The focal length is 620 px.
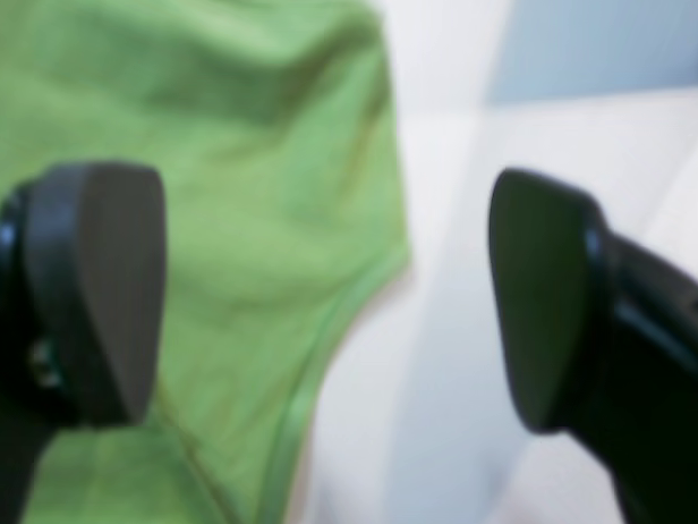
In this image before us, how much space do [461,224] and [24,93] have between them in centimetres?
17.3

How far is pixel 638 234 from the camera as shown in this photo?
0.320 meters

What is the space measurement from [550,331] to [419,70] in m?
0.195

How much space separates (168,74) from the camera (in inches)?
8.35

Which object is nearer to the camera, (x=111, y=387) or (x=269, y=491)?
(x=111, y=387)

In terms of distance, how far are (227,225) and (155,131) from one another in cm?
4.0

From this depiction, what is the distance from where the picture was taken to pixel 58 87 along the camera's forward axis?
7.71 inches

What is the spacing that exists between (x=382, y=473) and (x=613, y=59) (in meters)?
0.228

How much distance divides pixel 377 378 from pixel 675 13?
25.5 centimetres

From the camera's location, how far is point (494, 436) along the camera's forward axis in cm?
27.7

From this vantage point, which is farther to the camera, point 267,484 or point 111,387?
point 267,484

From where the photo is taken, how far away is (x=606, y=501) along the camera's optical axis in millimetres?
309

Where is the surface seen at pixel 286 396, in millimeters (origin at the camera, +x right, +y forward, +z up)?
(-24, 232, -50)

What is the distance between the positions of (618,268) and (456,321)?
7.56 inches

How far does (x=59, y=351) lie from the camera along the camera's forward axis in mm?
76

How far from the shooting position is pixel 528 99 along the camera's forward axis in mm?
286

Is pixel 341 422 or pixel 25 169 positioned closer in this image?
pixel 25 169

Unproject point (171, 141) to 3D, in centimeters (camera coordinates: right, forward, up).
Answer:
(-6.2, 21.2, 4.2)

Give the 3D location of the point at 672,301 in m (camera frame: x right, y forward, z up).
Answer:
(0.036, 0.072, -0.004)

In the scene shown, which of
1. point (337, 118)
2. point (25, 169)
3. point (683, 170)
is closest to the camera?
point (25, 169)

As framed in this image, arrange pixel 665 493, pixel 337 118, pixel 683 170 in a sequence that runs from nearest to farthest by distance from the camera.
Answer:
1. pixel 665 493
2. pixel 337 118
3. pixel 683 170

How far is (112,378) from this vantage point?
3.15 inches

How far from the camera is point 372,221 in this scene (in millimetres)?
248
